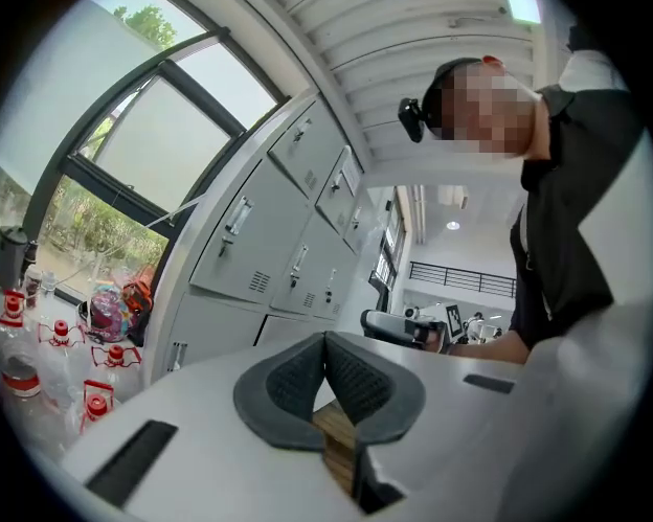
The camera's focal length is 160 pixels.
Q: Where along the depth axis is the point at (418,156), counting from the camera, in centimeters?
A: 156 cm
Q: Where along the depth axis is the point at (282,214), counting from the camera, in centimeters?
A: 54 cm
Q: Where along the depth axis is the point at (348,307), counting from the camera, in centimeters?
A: 108 cm
